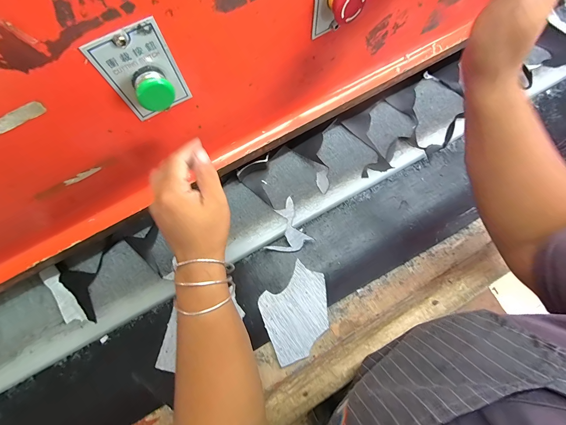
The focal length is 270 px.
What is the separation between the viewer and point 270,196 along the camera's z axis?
1.528 feet

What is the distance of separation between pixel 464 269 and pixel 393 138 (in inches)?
9.84

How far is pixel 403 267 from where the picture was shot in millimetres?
448

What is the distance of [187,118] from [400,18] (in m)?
0.32

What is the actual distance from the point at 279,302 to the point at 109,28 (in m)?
0.39

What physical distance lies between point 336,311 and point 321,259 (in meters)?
0.09

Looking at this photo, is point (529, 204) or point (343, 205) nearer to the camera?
point (529, 204)

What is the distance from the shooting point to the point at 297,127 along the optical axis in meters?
0.43

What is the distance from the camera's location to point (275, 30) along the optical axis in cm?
28.4

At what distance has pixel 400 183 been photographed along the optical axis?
0.51 meters

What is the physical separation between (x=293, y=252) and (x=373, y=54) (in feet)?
1.10

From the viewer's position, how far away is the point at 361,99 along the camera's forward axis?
45.4 cm

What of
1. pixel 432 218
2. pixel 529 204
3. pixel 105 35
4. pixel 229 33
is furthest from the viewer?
pixel 432 218

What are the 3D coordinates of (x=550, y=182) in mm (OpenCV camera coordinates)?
(284, -32, 286)

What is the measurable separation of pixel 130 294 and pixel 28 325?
15.4cm

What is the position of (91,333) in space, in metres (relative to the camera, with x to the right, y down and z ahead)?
(-0.287, 0.182, 0.404)

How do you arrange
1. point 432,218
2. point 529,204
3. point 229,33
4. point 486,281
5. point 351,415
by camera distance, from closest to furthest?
point 351,415 < point 229,33 < point 529,204 < point 486,281 < point 432,218

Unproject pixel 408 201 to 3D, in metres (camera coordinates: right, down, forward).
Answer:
(0.230, -0.021, 0.495)

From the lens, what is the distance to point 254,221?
0.46m

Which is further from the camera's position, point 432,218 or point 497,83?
point 432,218

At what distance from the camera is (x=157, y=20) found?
0.21 m

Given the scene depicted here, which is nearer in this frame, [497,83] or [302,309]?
[497,83]

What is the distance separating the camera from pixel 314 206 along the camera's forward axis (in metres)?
0.46
